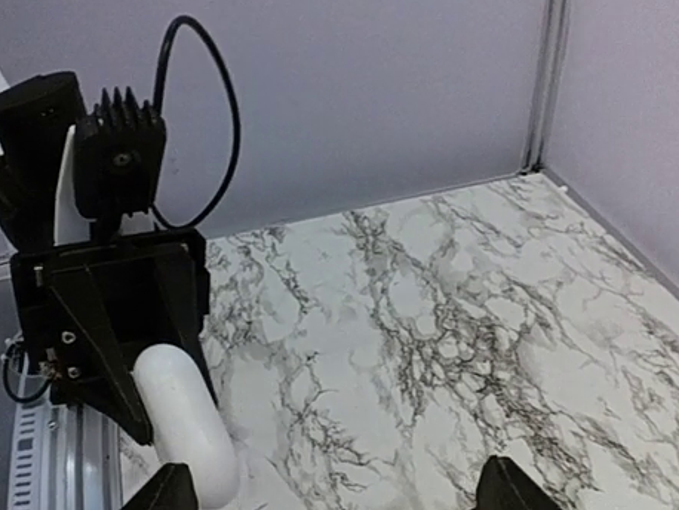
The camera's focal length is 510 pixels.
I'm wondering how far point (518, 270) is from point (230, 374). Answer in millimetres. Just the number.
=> 387
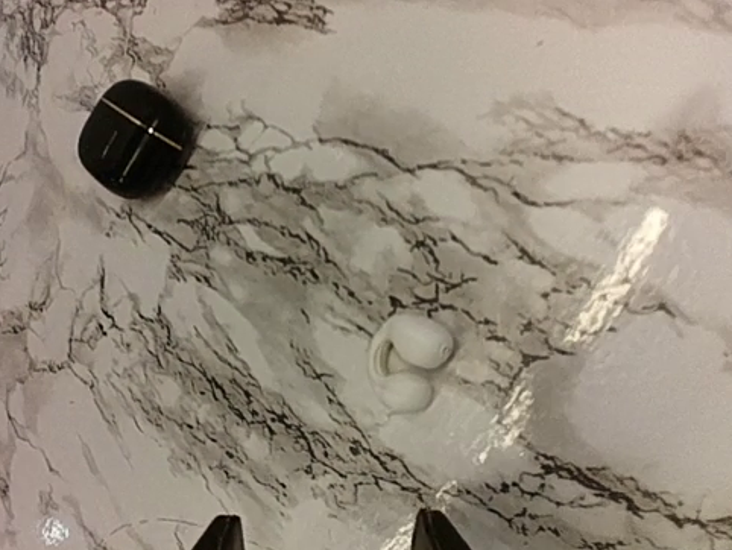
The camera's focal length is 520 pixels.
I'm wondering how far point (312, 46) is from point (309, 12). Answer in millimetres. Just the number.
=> 18
